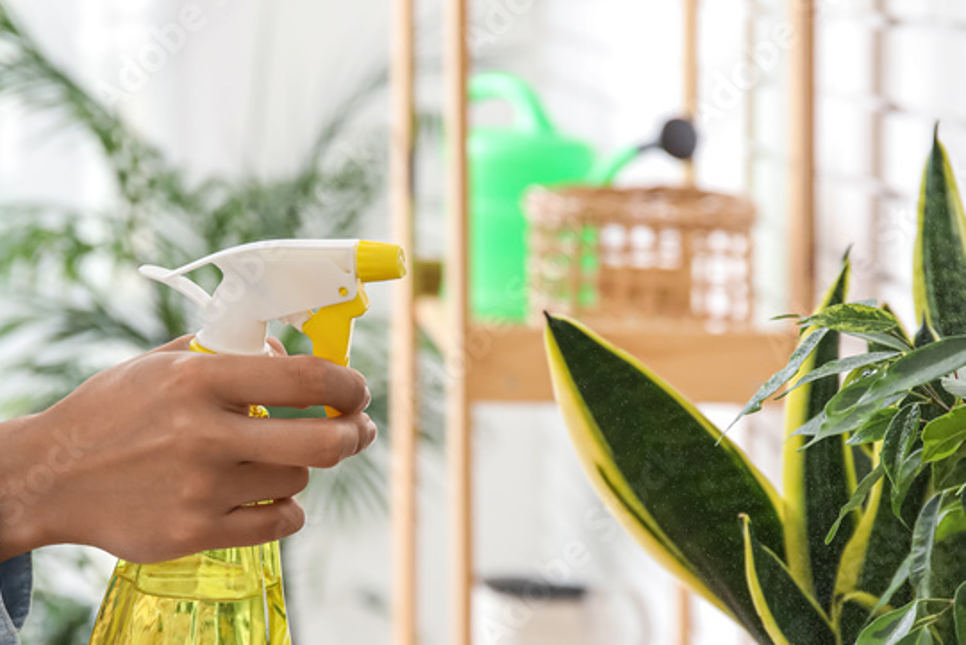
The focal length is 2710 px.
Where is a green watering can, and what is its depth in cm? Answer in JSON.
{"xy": [518, 174], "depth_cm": 242.4}
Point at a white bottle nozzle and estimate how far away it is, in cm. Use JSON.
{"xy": [286, 290], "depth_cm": 104.6}
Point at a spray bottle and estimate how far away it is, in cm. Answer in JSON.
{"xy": [215, 604], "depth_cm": 111.7}
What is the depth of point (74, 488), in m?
1.068
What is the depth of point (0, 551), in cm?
110.8
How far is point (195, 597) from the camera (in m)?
1.116
